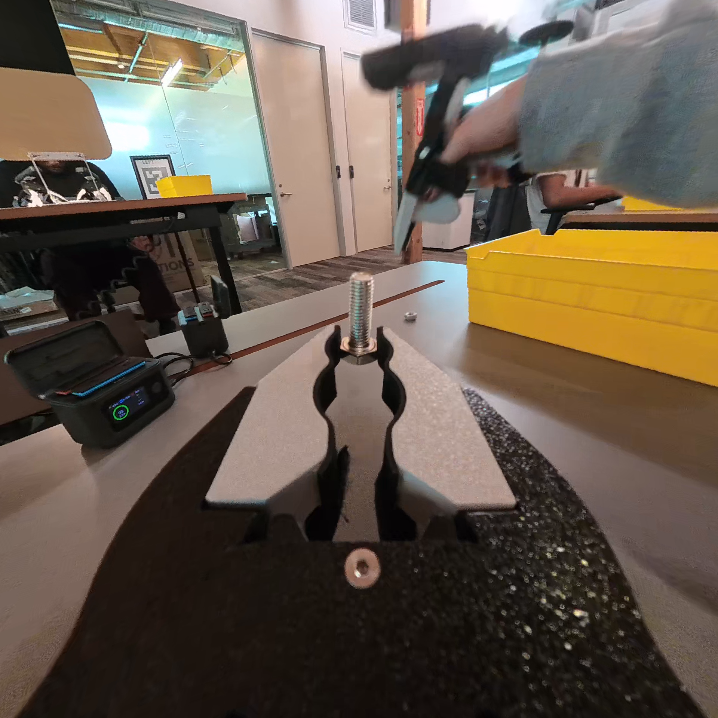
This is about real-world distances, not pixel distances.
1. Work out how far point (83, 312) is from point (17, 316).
Roughly 179.6 centimeters.
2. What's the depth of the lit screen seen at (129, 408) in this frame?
That's 26.2 centimeters.
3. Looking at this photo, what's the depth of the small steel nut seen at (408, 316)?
The camera is 46.5 centimeters from the small steel nut seen at (408, 316).
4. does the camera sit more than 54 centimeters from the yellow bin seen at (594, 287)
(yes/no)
no
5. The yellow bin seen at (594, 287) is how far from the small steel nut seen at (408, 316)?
That's roughly 22.9 centimeters.
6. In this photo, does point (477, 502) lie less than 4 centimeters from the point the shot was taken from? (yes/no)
no
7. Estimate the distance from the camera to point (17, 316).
266.8 centimeters.
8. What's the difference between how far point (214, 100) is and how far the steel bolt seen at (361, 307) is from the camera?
Depth difference is 299.1 centimeters.
